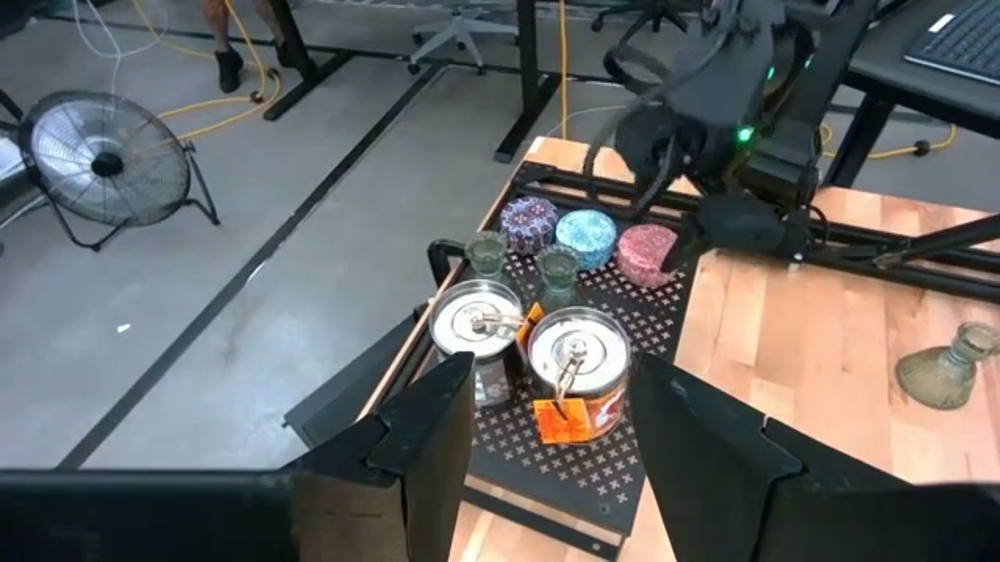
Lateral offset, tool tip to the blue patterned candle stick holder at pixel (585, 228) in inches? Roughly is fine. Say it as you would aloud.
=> three inches right
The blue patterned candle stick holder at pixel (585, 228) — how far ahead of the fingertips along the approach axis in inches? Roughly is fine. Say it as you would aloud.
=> seventeen inches
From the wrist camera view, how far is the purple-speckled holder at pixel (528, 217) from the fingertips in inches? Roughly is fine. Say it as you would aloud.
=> eighteen inches
